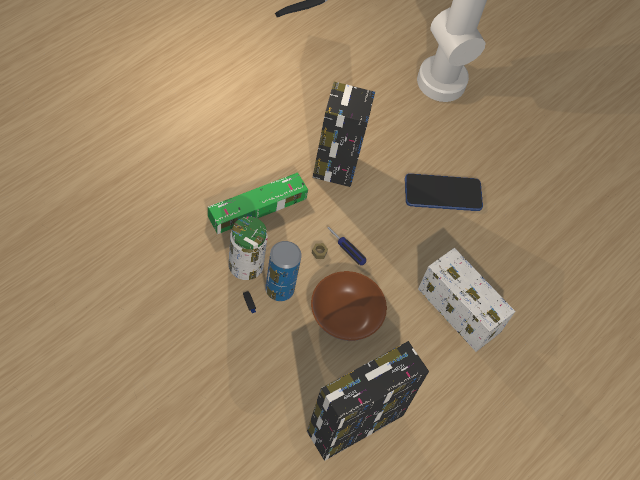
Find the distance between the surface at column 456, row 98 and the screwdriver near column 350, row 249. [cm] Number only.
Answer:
45
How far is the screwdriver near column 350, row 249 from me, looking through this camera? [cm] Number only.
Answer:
172
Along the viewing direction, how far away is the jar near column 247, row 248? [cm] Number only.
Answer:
158
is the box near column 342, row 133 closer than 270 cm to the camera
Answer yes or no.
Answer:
yes
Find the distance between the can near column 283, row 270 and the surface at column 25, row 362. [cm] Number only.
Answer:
46
